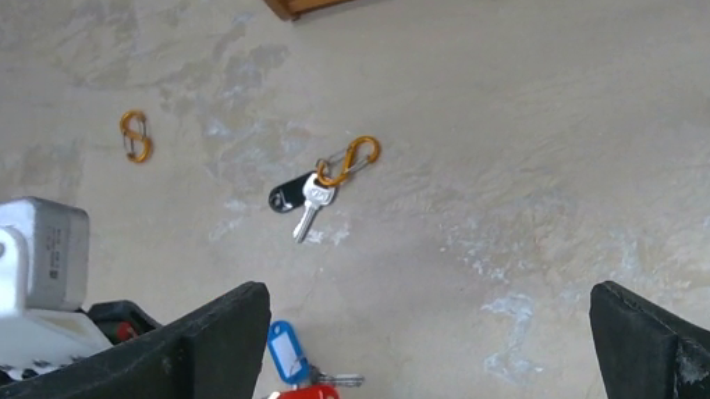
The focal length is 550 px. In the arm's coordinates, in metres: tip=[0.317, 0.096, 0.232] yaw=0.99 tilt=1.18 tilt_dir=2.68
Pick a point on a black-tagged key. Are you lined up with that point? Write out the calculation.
Black-tagged key: pixel (286, 198)
Where the gripper would land if lowered straight down: (524, 349)
Error right in the picture ≈ -0.175 m
Error up in the picture ≈ 0.117 m
Picture right, in the arm's axes = (cos(yaw), sin(yaw)) = (cos(0.99), sin(0.99)) = (0.549, 0.836)
Picture up, in the arm's axes = (-sin(yaw), cos(yaw)) = (-0.836, 0.549)
Move = error right * picture right + error up * picture up = -0.175 * (0.549, 0.836) + 0.117 * (-0.836, 0.549) = (-0.194, -0.082) m
New position = tip + move = (0.317, 0.096) + (-0.194, -0.082) = (0.123, 0.014) m
Length of the move = sqrt((-0.194)^2 + (-0.082)^2) = 0.211 m
Lined up (within 0.02 m)? 0.211 >= 0.02, so no
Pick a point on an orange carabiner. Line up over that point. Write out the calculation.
Orange carabiner: pixel (131, 135)
Where the gripper would land if lowered straight down: (524, 349)
Error right in the picture ≈ -0.330 m
Error up in the picture ≈ 0.189 m
Picture right, in the arm's axes = (cos(yaw), sin(yaw)) = (cos(0.99), sin(0.99)) = (0.549, 0.836)
Picture up, in the arm's axes = (-sin(yaw), cos(yaw)) = (-0.836, 0.549)
Move = error right * picture right + error up * picture up = -0.330 * (0.549, 0.836) + 0.189 * (-0.836, 0.549) = (-0.339, -0.172) m
New position = tip + move = (0.317, 0.096) + (-0.339, -0.172) = (-0.022, -0.076) m
Length of the move = sqrt((-0.339)^2 + (-0.172)^2) = 0.380 m
Lined up to begin with (within 0.02 m)? 0.380 >= 0.02, so no
